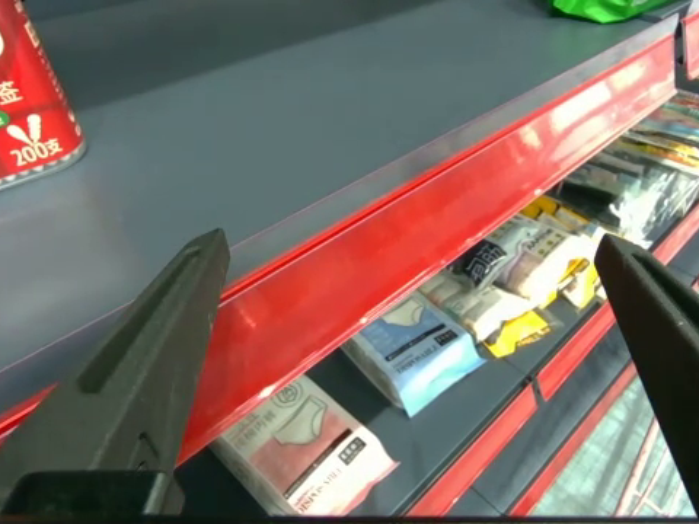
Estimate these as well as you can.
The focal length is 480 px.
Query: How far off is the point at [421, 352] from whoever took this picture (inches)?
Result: 21.9
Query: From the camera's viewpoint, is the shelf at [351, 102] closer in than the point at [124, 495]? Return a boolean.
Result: False
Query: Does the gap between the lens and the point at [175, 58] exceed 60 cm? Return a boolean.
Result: False
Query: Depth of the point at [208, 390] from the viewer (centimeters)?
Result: 15.1
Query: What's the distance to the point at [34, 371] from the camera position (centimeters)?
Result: 13.1
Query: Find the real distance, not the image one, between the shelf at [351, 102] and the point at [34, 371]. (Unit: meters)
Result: 0.170
